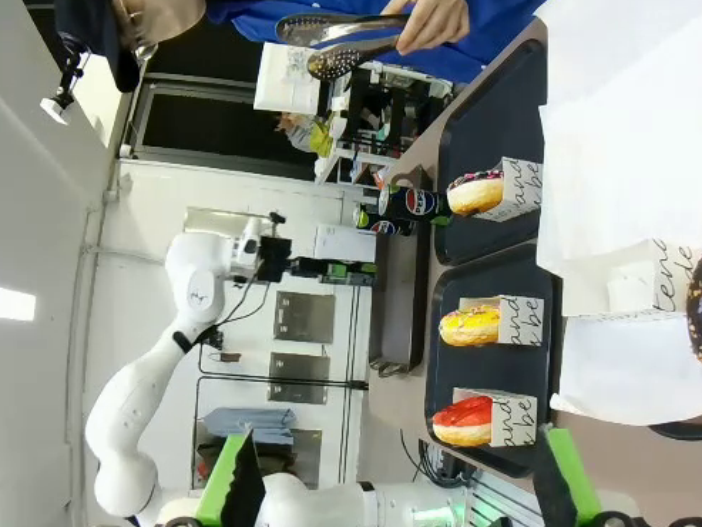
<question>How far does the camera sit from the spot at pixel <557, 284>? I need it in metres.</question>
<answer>Somewhere near 0.501 m.</answer>
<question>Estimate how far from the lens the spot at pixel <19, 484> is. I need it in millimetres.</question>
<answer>Approximately 2532 mm.</answer>
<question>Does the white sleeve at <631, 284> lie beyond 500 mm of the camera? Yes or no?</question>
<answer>no</answer>
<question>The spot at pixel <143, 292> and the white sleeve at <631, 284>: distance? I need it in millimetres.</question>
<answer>3893 mm</answer>
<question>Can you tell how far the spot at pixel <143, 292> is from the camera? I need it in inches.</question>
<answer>Maybe 148.5 in.</answer>
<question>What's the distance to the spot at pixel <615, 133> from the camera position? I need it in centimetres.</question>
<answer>That's 39.2 cm.</answer>
